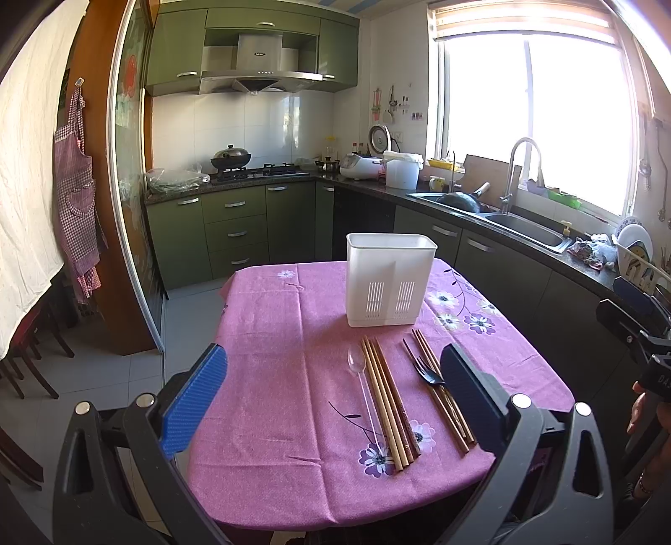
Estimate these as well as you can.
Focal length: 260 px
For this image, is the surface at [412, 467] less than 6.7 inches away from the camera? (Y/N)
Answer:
N
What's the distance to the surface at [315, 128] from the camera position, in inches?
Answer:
87.9 inches, roughly.
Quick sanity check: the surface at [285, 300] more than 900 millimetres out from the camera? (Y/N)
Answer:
N
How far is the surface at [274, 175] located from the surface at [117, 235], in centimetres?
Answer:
They're about 123.7 centimetres apart.
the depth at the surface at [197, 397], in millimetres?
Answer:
I'd estimate 78 millimetres.
